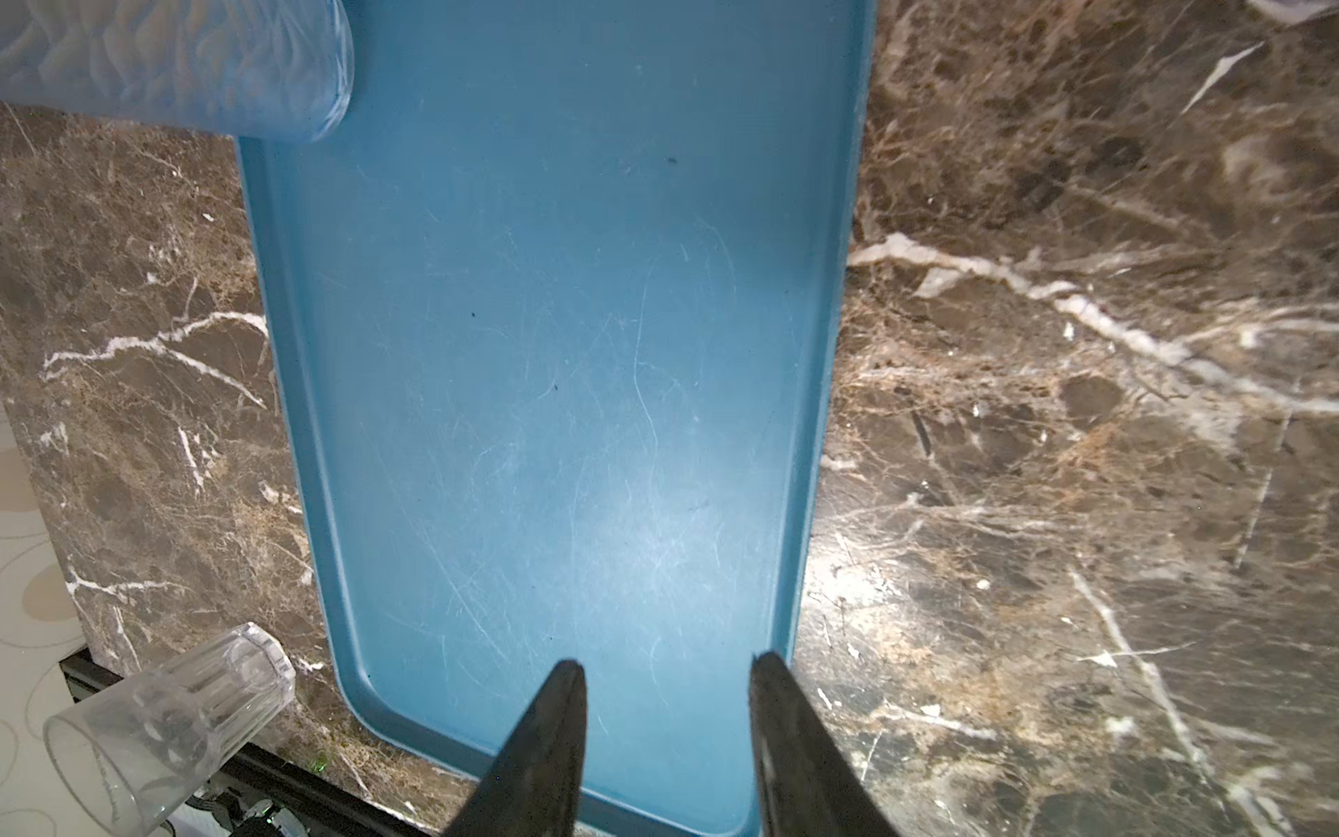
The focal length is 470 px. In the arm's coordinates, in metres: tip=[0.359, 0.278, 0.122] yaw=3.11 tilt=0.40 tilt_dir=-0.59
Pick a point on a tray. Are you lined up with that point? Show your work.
Tray: at (551, 251)
Where the gripper would land: (751, 484)
Error right in the picture ≈ -0.083 m
Error up in the picture ≈ 0.084 m
Picture right, in the arm's axes = (cos(yaw), sin(yaw)) = (cos(3.11), sin(3.11)) = (-1.000, 0.032)
Picture up, in the arm's axes = (-sin(yaw), cos(yaw)) = (-0.032, -1.000)
Move = error right × picture right + error up × picture up = -0.083 × (-1.000, 0.032) + 0.084 × (-0.032, -1.000) = (0.080, -0.087) m
Target = tip + move = (0.359, 0.278) + (0.080, -0.087) = (0.439, 0.191) m
Distance to move = √(0.080² + (-0.087)²) = 0.118 m
Lined up (within 0.02 m)? 0.118 ≥ 0.02, so no
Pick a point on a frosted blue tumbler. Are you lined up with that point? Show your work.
Frosted blue tumbler: at (244, 68)
Where the gripper would land: (751, 484)
Error right in the picture ≈ -0.167 m
Error up in the picture ≈ 0.139 m
Picture right, in the arm's axes = (cos(yaw), sin(yaw)) = (cos(3.11), sin(3.11)) = (-1.000, 0.032)
Picture up, in the arm's axes = (-sin(yaw), cos(yaw)) = (-0.032, -1.000)
Move = error right × picture right + error up × picture up = -0.167 × (-1.000, 0.032) + 0.139 × (-0.032, -1.000) = (0.163, -0.144) m
Target = tip + move = (0.359, 0.278) + (0.163, -0.144) = (0.522, 0.134) m
Distance to move = √(0.163² + (-0.144)²) = 0.217 m
Lined up (within 0.02 m)? 0.217 ≥ 0.02, so no
